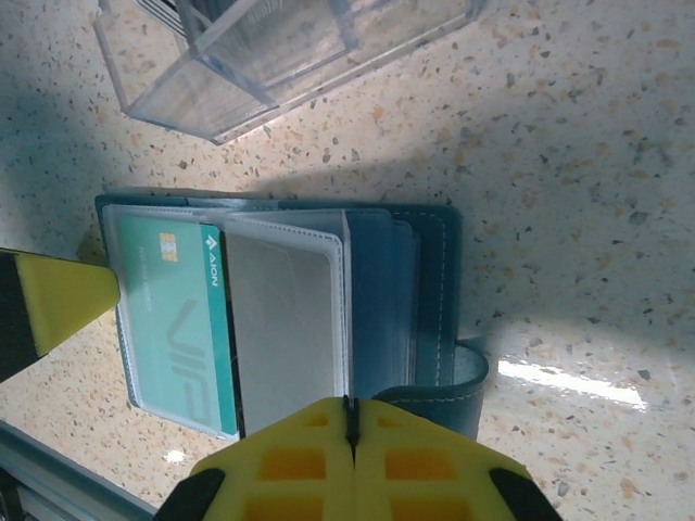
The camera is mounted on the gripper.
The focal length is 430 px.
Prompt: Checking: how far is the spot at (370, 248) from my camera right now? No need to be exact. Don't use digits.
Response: twelve centimetres

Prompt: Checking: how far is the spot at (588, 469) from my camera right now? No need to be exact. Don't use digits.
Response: twelve centimetres

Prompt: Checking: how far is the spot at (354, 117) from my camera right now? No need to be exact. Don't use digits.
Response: twelve centimetres

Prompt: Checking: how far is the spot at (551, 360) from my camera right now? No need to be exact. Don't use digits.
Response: twelve centimetres

